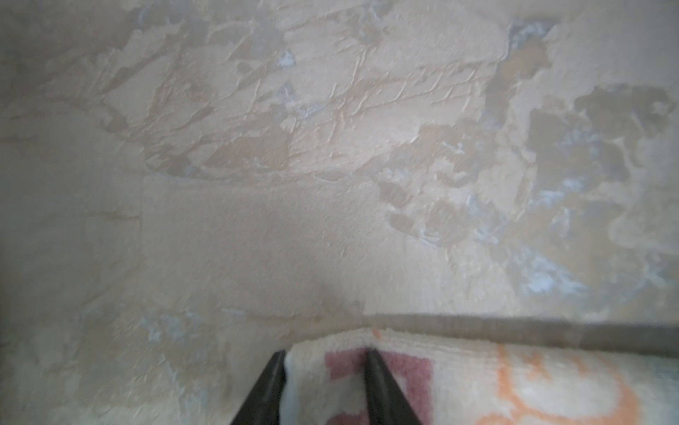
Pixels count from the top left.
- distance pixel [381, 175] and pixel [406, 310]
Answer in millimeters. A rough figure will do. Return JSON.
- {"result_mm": 55}
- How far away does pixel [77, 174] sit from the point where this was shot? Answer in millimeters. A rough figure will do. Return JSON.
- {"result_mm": 119}
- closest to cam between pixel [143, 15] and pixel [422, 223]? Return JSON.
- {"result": "pixel [422, 223]"}
